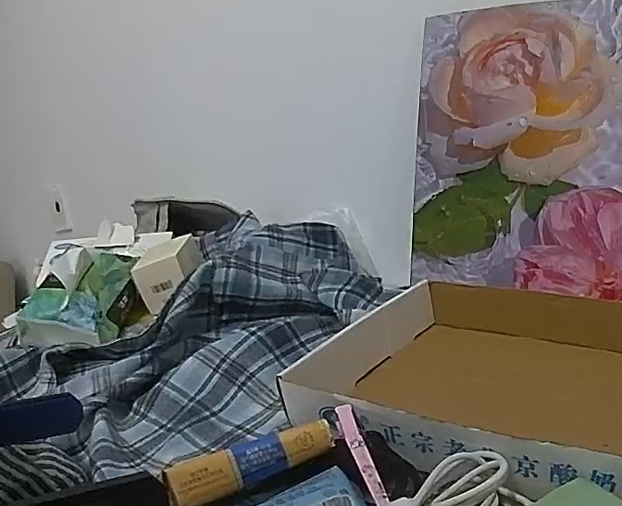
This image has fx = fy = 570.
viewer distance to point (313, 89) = 26 inches.
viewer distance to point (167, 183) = 35 inches.
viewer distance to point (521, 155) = 19 inches.
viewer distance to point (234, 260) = 22 inches.
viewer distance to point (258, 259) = 22 inches.
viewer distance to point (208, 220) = 29 inches.
